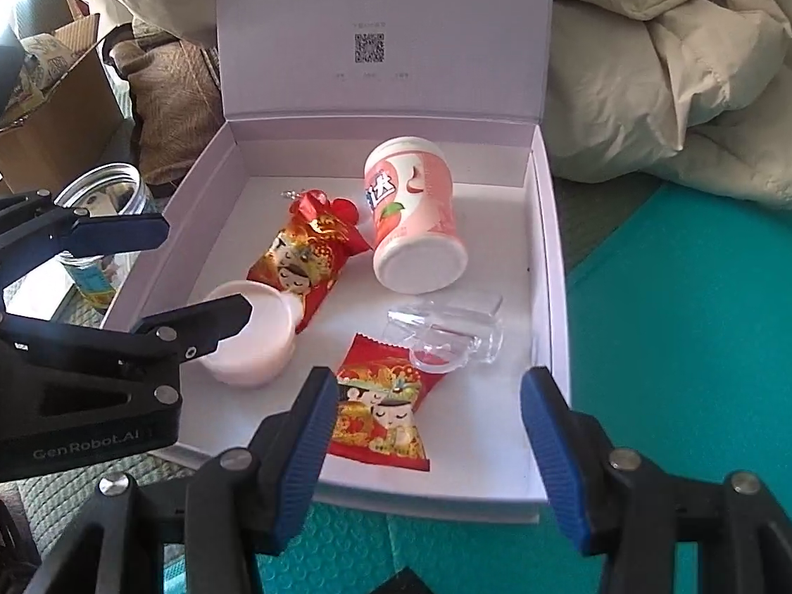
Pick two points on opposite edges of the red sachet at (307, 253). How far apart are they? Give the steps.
Physical span ≈ 4.2 cm
Edge pixels: (280, 231), (336, 277)
Span in the image = √((336 − 280)² + (277 − 231)²) = 72 px
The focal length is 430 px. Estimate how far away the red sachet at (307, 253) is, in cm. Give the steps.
Depth = focal length × physical span ÷ span in the image = 430 × 4.2 ÷ 72 = 25.1 cm
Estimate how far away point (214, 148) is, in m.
0.27
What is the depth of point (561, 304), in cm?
18.0
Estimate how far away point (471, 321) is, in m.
0.23
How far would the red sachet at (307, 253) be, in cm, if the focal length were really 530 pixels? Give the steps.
Depth = focal length × physical span ÷ span in the image = 530 × 4.2 ÷ 72 = 30.9 cm
